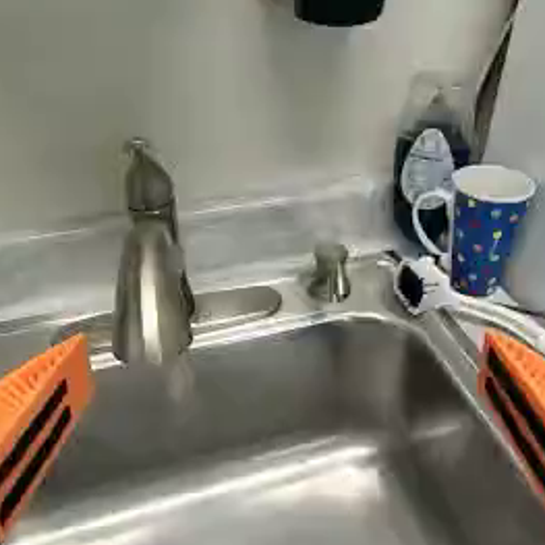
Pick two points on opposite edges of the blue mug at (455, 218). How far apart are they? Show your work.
Actual size ≈ 12.2 cm
Edge pixels: (413, 201), (513, 241)
Size in the image = √((513 − 413)² + (241 − 201)²) = 108 px
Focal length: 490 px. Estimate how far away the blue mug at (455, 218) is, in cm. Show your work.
Depth = focal length × actual size / size in the image = 490 × 12.2 / 108 = 55.4 cm
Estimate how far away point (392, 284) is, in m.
0.633
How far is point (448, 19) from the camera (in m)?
0.590
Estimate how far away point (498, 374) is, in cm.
16.5
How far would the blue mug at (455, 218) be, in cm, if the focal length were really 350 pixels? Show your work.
Depth = focal length × actual size / size in the image = 350 × 12.2 / 108 = 39.5 cm
